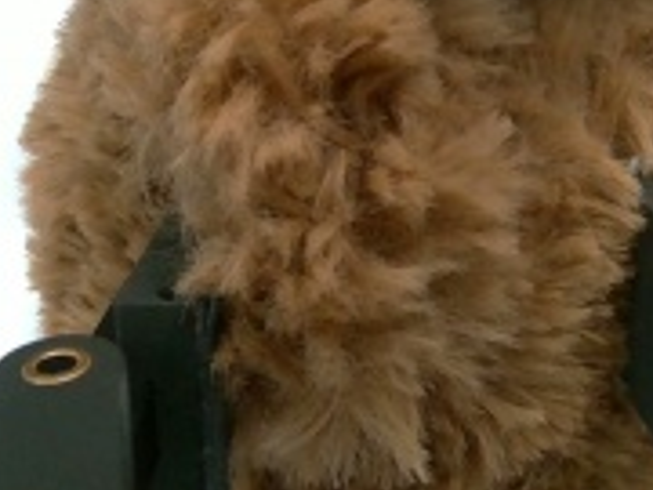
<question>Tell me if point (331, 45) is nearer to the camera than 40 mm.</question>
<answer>No.</answer>
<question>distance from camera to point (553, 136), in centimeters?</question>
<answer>~8.6 cm.</answer>
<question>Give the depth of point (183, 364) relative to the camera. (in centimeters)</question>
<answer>~7.7 cm.</answer>
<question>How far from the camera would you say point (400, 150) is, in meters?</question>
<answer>~0.074 m.</answer>
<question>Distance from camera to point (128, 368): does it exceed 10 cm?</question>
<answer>No.</answer>
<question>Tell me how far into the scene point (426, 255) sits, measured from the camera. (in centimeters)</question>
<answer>~7.7 cm.</answer>
